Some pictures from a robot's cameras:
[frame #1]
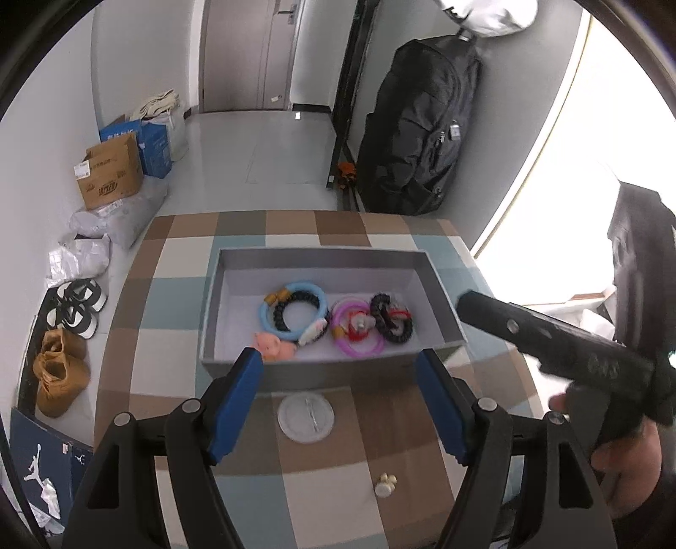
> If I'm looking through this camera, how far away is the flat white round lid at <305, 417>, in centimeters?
17.9
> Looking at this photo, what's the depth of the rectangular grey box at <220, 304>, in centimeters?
18.9
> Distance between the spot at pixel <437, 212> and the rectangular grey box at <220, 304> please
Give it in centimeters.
54.8
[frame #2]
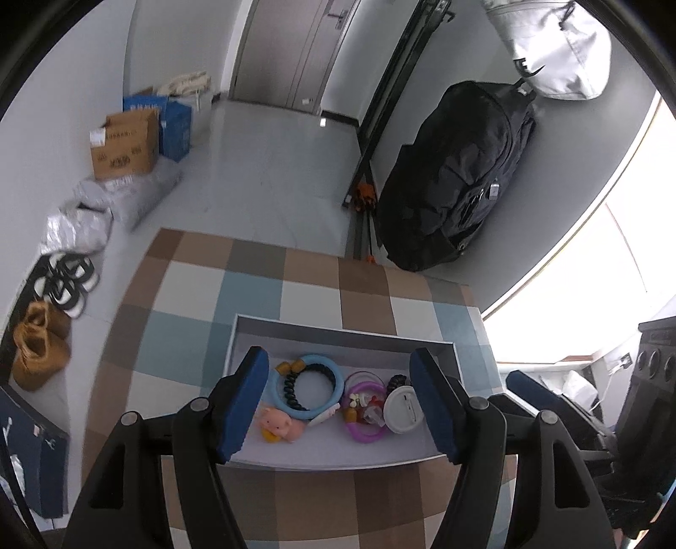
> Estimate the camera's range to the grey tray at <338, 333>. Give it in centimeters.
18.6
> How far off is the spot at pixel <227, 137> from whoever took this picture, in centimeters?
129.2
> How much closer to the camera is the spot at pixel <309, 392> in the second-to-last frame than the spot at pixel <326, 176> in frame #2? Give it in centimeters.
110.1
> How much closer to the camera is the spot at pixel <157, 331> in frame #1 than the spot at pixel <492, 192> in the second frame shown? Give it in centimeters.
19.2
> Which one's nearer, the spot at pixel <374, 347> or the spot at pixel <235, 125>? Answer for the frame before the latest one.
spot at pixel <374, 347>
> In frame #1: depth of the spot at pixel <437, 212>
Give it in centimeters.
57.8
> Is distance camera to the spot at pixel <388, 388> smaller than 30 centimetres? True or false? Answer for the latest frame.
true
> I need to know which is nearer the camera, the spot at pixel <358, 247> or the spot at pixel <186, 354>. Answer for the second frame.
spot at pixel <186, 354>
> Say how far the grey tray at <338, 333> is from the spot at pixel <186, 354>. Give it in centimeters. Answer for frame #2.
13.2
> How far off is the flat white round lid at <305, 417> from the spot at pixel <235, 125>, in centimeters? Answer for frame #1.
207.0
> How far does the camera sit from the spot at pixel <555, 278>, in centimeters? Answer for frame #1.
64.2
